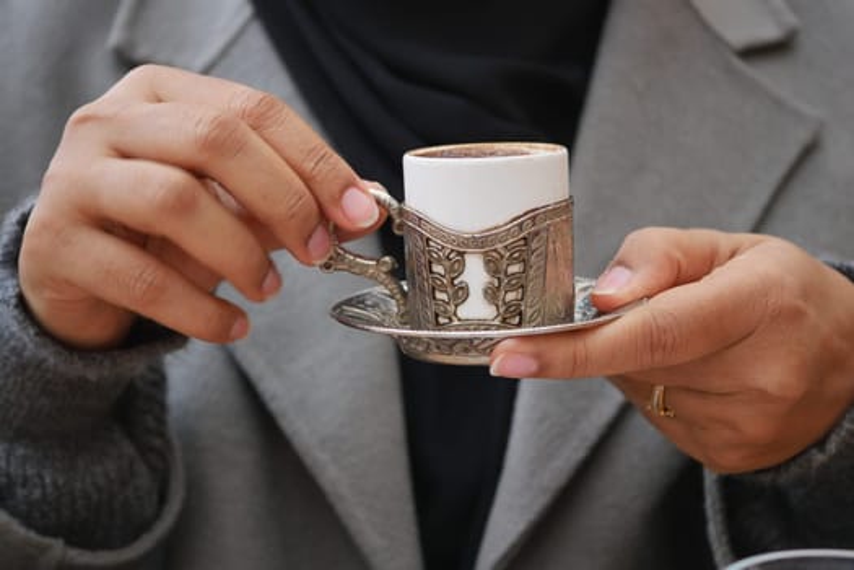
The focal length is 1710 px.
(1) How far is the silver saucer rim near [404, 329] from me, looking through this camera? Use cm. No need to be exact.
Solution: 54 cm
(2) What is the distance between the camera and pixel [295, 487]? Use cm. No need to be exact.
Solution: 72 cm
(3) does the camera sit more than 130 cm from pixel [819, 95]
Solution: no
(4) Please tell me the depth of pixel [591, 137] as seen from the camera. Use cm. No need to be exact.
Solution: 75 cm
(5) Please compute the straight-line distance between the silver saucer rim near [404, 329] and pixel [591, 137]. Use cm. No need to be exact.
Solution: 23 cm
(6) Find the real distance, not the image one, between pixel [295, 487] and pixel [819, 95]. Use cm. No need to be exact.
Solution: 29 cm
